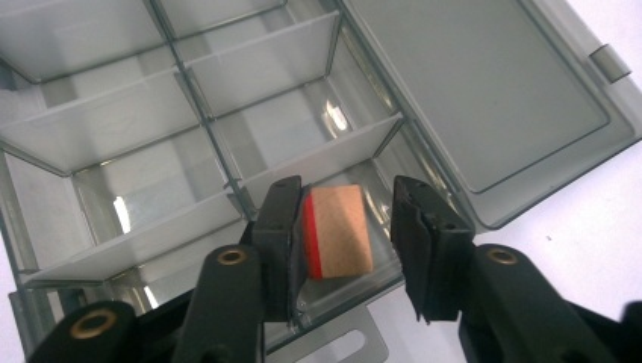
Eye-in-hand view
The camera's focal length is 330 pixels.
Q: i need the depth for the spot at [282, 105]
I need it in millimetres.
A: 158 millimetres.
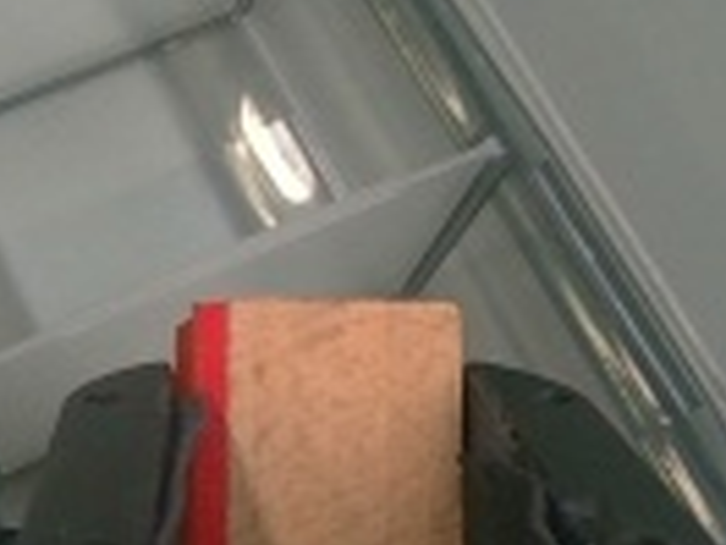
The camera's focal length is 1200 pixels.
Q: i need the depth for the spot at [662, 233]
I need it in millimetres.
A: 171 millimetres.
